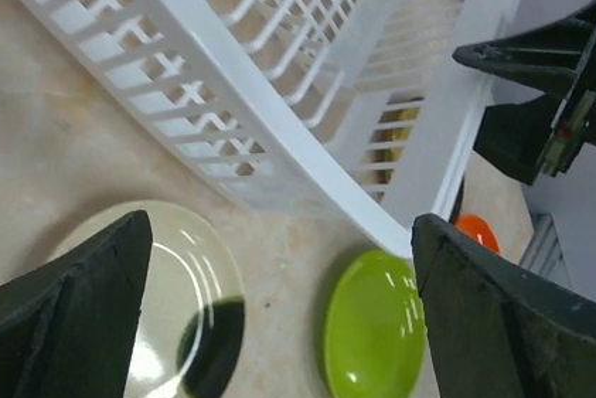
<question>Alignment check: must the lime-green plate near x=374, y=339 move left or right in the picture to be in line with the fixed gripper?</question>
<answer>Left.</answer>
<question>Sideways direction to move the gripper toward the cream plate near x=191, y=319?</question>
<answer>Left.</answer>
